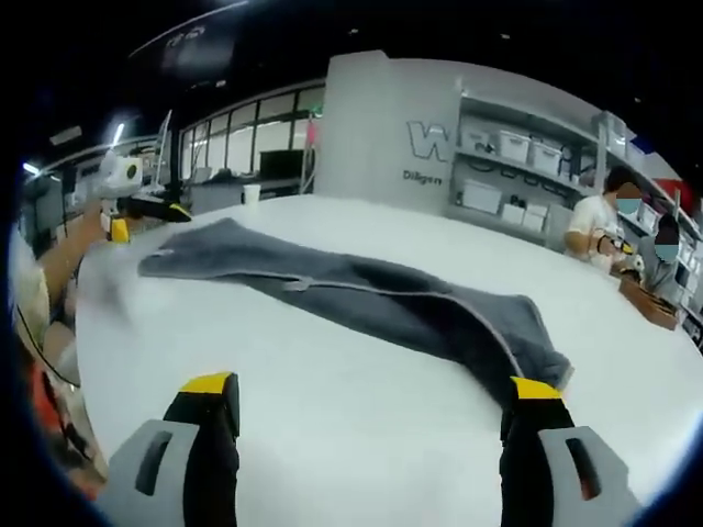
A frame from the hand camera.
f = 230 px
- Given the paper cup seen at x=252, y=194 and the shelves seen at x=516, y=165, return the one farther from the camera.
= shelves
- How far does the camera sit from the towel seen at x=363, y=302 in inches?
= 11
- How far would I have to move to get from the shelves seen at x=516, y=165 to the towel seen at x=363, y=302 in a straight line in inches?
= 79
- How far back from the lens is the surface at x=383, y=267 in inches?
= 12
- Checking: how far is the surface at x=165, y=310 from my camera right now in inches?
= 9
- Depth of the surface at x=243, y=453 from the viewer in inches?
= 4
- what's the real distance the surface at x=243, y=270 to the surface at x=375, y=349
I need it in inches.
= 9
